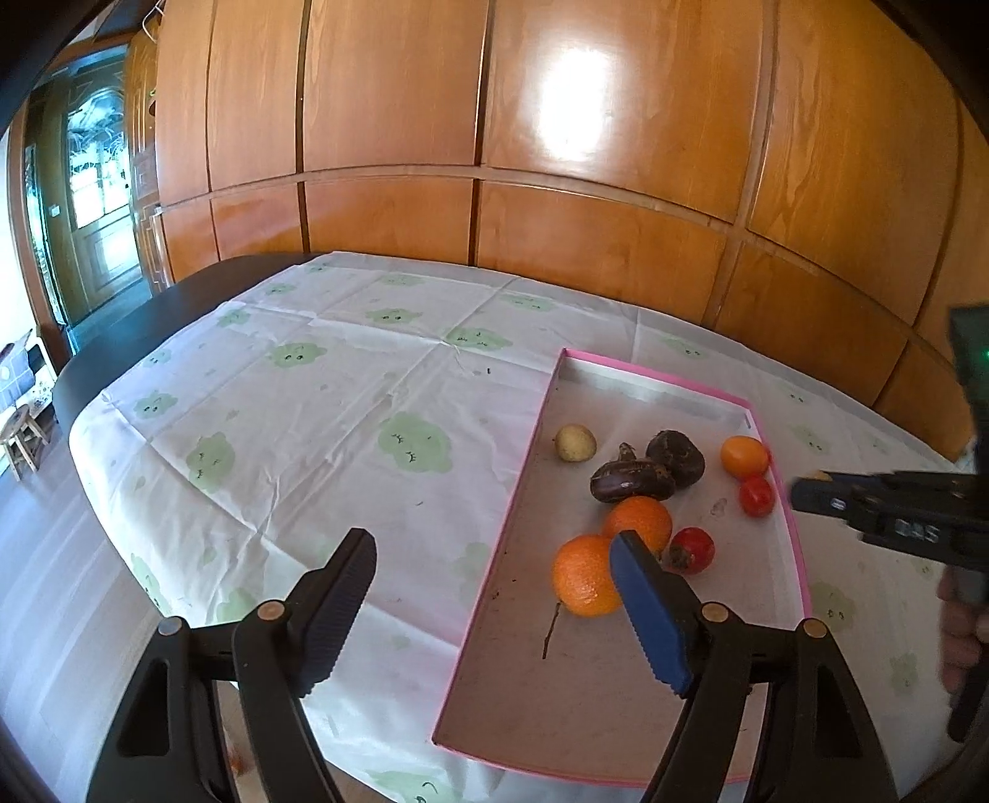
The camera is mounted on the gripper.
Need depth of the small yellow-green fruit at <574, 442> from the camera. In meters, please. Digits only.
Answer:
0.246
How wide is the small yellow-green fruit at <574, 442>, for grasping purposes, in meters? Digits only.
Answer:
0.030
